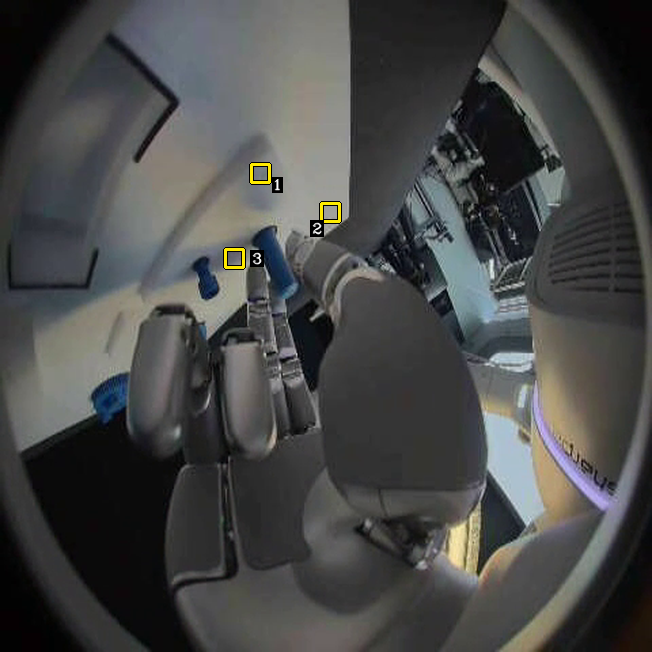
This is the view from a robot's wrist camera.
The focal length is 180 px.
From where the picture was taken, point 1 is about 8.6 centimeters away.
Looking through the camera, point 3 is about 13.2 centimeters away.
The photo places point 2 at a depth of 18.5 centimeters.
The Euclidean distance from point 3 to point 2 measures 11.0 centimeters.
